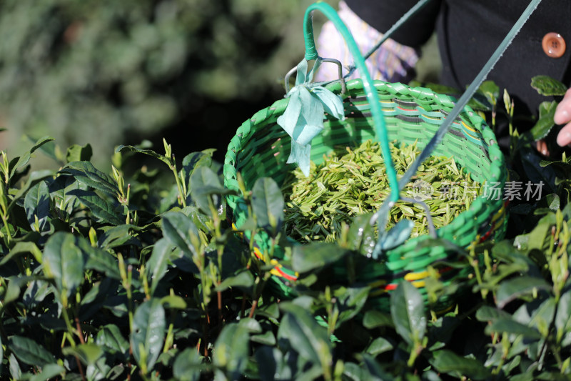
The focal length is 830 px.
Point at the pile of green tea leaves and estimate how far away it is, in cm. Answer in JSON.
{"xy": [370, 189], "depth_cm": 77.3}
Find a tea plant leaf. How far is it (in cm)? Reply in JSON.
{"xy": [63, 263], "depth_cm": 61.0}
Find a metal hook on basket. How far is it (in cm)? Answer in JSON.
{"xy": [320, 61], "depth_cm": 74.2}
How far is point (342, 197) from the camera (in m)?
0.769
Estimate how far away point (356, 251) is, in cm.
60.8
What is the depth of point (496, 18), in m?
0.889
